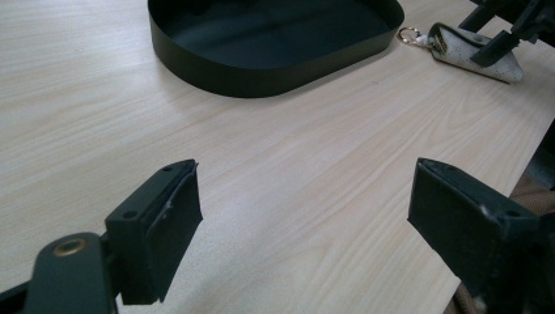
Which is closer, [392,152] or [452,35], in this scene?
[392,152]

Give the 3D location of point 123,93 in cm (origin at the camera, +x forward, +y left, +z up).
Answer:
(20.4, 11.1, 4.6)

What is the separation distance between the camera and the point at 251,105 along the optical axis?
8.93 inches

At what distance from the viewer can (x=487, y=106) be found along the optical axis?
12.05 inches

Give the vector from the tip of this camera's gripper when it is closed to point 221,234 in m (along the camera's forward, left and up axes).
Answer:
(0.047, 0.041, -0.036)

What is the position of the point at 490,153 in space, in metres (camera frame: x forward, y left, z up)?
(0.258, -0.195, 0.003)

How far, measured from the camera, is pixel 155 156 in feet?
0.591

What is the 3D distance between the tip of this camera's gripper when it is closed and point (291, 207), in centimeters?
7.1

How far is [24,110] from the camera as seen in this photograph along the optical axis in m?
0.179

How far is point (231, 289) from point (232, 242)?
25mm

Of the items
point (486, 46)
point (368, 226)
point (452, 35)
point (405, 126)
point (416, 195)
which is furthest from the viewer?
point (452, 35)

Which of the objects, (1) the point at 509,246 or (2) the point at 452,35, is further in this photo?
(2) the point at 452,35

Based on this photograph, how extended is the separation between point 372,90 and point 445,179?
0.692 ft

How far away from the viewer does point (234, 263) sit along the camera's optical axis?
0.502ft

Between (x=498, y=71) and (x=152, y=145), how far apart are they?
38.6 centimetres

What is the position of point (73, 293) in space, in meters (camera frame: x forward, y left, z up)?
(0.050, 0.036, -0.024)

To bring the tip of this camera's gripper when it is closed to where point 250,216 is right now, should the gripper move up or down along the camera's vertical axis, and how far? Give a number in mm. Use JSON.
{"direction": "down", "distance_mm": 28}

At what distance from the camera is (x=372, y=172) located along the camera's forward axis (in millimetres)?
214

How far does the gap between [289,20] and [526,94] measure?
0.301 metres

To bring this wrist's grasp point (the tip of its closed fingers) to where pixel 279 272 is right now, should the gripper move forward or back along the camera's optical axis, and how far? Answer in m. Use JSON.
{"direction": "forward", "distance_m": 0.042}

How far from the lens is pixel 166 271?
0.075m

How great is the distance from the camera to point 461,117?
0.282 metres

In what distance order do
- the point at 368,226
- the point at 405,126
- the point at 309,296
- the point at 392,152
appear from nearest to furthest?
1. the point at 309,296
2. the point at 368,226
3. the point at 392,152
4. the point at 405,126

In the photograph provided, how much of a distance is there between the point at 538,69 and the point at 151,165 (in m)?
0.510

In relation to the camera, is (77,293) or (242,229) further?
(242,229)

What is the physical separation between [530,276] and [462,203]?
0.77 inches

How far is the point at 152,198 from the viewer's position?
0.073 m
